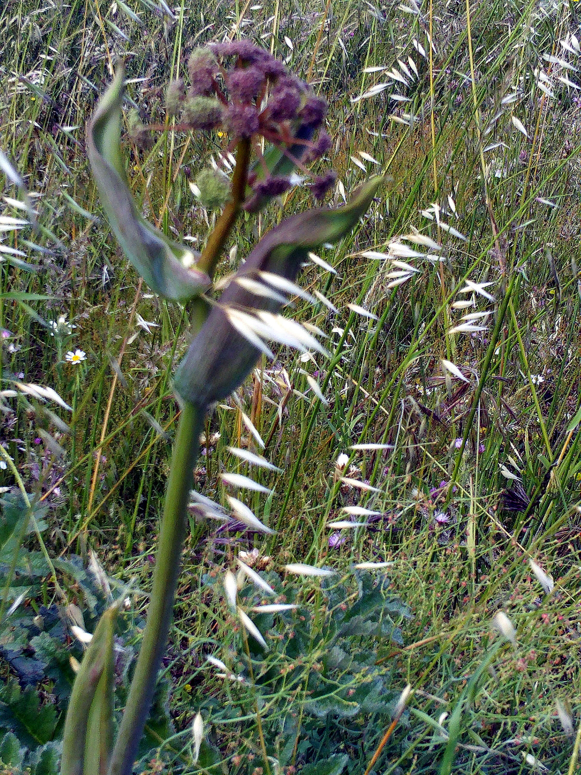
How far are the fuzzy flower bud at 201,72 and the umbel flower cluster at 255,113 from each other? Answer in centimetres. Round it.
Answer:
4 cm
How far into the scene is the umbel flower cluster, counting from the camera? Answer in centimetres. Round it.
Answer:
40 cm
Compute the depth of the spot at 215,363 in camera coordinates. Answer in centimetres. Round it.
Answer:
43 cm
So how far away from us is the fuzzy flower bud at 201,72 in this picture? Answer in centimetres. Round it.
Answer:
42 cm
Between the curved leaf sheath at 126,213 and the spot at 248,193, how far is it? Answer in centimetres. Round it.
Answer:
5 cm
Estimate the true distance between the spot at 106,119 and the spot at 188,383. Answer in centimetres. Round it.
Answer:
12 cm
